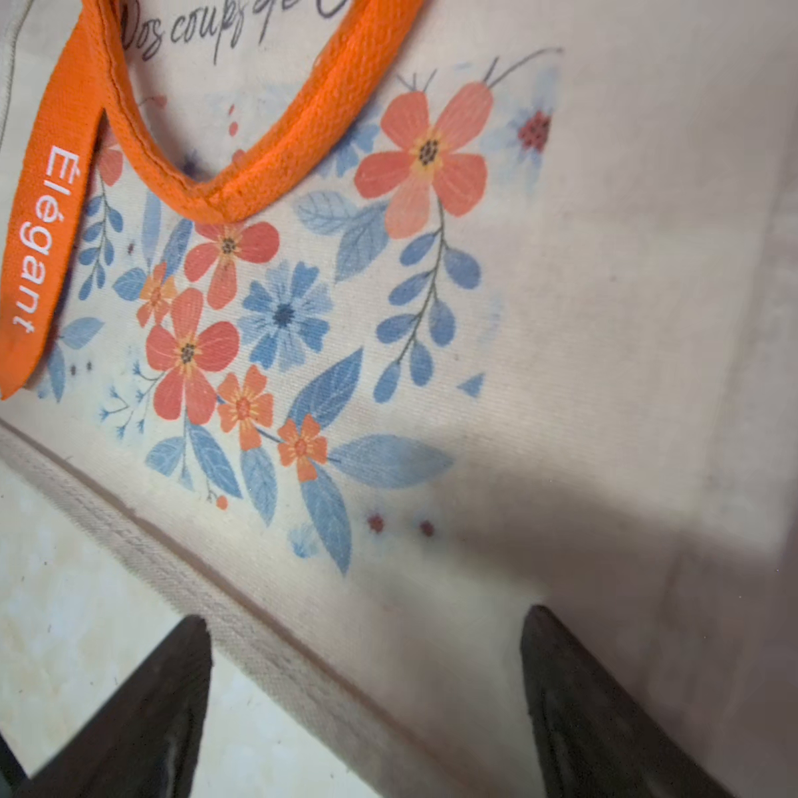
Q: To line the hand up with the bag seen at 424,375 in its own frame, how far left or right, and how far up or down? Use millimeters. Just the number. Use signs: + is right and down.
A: (+14, -38)
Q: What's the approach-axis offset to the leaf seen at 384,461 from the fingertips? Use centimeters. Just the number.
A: 3.8
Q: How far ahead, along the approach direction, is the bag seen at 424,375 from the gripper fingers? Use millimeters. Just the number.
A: 43
